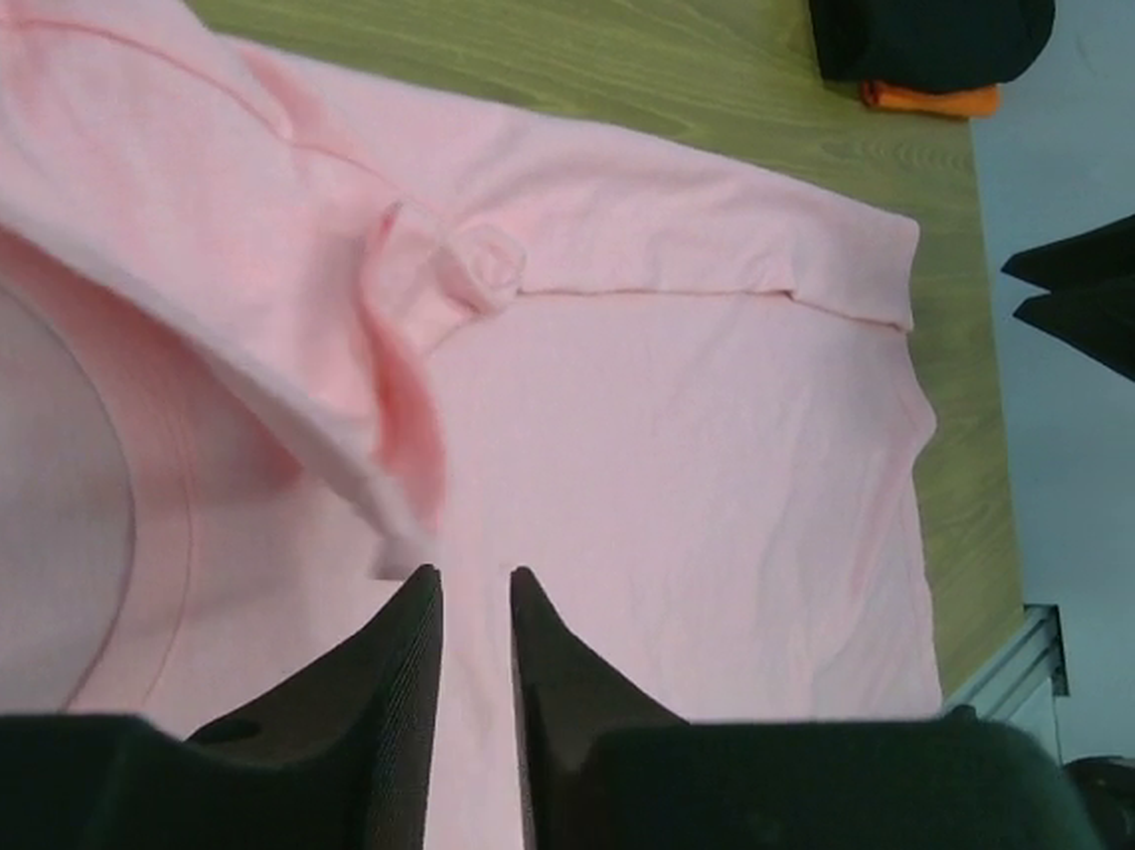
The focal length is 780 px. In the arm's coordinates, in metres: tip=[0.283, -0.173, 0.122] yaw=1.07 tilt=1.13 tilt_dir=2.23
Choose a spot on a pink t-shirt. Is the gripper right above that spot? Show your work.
Pink t-shirt: pixel (177, 259)
Spot straight below the gripper: (246, 567)
Error right in the image: about -0.027 m
Error up in the image: about 0.085 m
Image right, in the arm's axes = (cos(yaw), sin(yaw)) = (cos(1.07), sin(1.07)) = (0.480, 0.877)
Image up, in the arm's axes = (-sin(yaw), cos(yaw)) = (-0.877, 0.480)
Move = error right * image right + error up * image up = -0.027 * (0.480, 0.877) + 0.085 * (-0.877, 0.480) = (-0.088, 0.017) m
Target = tip + move = (0.283, -0.173) + (-0.088, 0.017) = (0.195, -0.156) m
Length of the move = sqrt((-0.088)^2 + 0.017^2) = 0.090 m
Lined up (within 0.02 m)? 0.090 >= 0.02, so no
